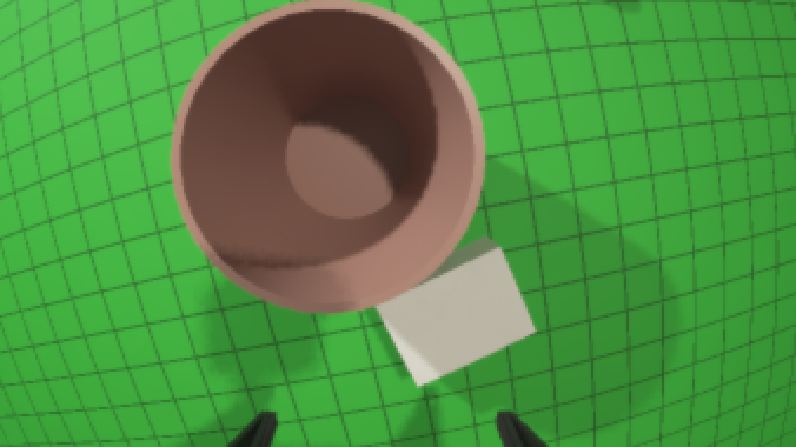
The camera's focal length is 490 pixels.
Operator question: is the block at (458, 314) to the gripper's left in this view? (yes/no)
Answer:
no
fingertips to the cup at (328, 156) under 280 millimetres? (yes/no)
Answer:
yes
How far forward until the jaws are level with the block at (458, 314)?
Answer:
~5.1 centimetres
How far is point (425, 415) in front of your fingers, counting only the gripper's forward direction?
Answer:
~7.7 centimetres
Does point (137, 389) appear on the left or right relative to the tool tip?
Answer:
left
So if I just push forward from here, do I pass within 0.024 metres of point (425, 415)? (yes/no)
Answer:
no
